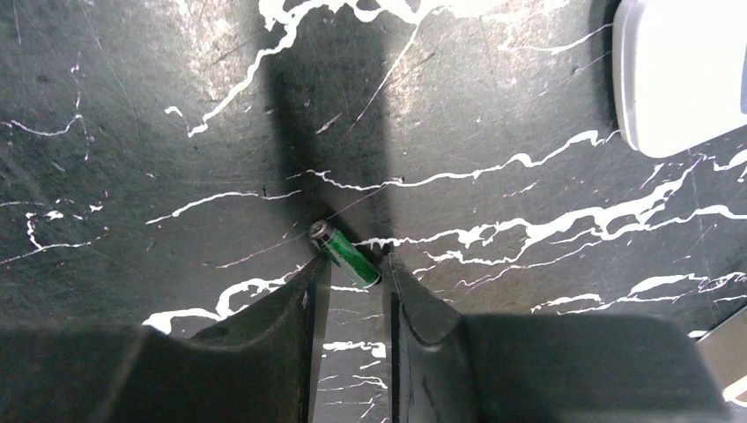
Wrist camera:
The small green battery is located 6 mm from the end effector's fingertips.
